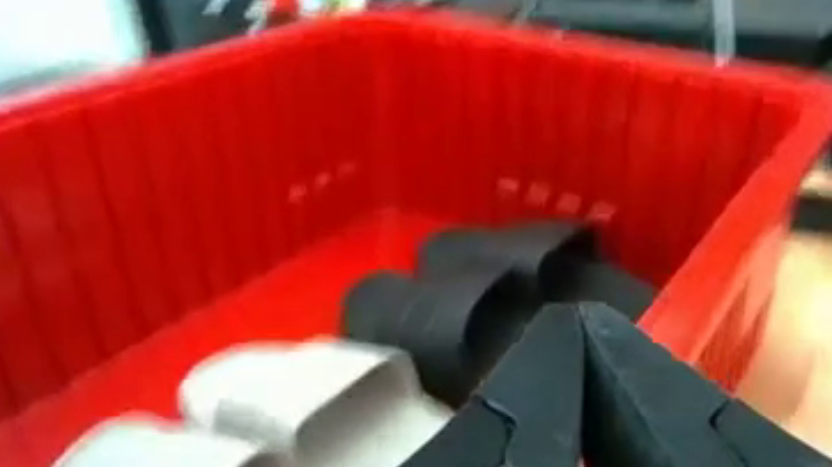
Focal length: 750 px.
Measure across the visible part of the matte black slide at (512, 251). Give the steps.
Real size ≈ 17.4 cm
Endpoints: (433, 236), (636, 277)
Size in pixels = √((636 − 433)² + (277 − 236)²) = 207 px
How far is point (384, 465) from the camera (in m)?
0.424
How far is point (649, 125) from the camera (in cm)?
60.9
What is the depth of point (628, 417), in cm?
7.2
